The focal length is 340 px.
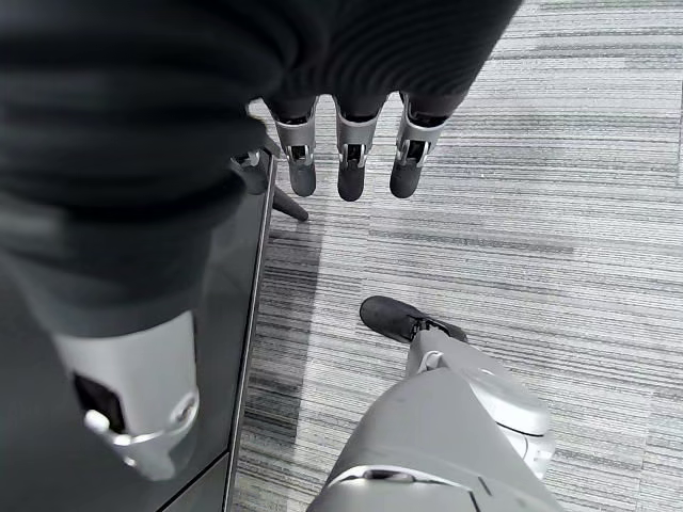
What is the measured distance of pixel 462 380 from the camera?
19.7 cm

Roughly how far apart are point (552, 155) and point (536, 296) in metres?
0.230

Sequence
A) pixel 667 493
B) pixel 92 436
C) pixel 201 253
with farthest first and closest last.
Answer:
pixel 667 493 → pixel 92 436 → pixel 201 253

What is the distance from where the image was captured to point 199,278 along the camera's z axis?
0.071 metres

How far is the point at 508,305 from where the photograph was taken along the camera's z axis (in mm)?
554

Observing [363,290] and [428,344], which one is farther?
[363,290]

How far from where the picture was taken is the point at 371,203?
0.624 m

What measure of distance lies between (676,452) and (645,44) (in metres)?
0.625

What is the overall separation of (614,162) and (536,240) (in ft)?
0.533

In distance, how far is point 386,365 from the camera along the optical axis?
59.7 cm

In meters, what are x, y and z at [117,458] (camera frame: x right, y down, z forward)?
(-0.179, 0.160, 0.291)

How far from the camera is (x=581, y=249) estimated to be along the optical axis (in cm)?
53.2

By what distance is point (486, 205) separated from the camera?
57.2 cm

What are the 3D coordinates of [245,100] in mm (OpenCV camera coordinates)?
(-15, -32, 62)

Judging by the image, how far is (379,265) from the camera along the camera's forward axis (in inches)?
24.12

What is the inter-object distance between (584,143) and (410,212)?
0.285 metres

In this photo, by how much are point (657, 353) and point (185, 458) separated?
652 mm

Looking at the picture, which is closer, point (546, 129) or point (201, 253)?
point (201, 253)

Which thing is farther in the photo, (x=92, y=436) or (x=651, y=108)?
(x=651, y=108)

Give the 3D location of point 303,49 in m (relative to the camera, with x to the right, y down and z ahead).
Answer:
(-0.004, -0.043, 0.066)

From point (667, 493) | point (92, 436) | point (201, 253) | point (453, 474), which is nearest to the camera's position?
point (201, 253)

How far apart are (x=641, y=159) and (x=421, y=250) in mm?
352

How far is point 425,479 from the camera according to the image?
92 mm
